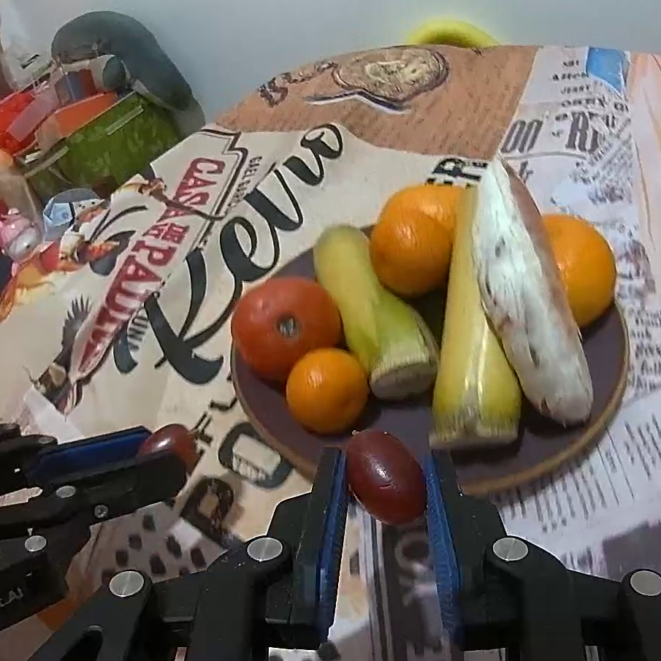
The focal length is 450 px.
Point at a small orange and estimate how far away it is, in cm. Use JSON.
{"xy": [326, 389], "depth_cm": 17.4}
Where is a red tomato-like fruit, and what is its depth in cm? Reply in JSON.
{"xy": [285, 317], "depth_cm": 18.4}
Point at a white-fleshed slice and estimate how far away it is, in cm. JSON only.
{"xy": [521, 291], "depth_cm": 13.8}
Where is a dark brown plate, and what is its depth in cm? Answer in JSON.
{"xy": [541, 445], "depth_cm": 15.9}
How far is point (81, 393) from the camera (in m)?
0.252
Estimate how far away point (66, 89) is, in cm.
99.7
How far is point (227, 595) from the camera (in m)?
0.065
